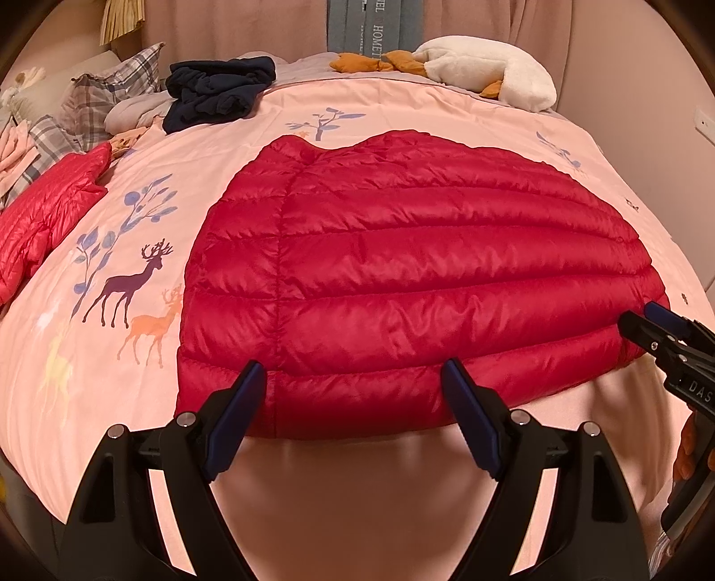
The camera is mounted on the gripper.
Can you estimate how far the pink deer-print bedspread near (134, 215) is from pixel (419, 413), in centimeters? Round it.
Somewhere around 41 cm.
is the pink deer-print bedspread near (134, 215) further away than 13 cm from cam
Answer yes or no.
yes
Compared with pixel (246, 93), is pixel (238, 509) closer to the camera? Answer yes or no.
yes
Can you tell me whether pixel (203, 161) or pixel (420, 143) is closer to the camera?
That's pixel (420, 143).
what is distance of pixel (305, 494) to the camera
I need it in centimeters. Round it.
That's 11 cm.
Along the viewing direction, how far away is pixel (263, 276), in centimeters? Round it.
Looks like 13 cm.
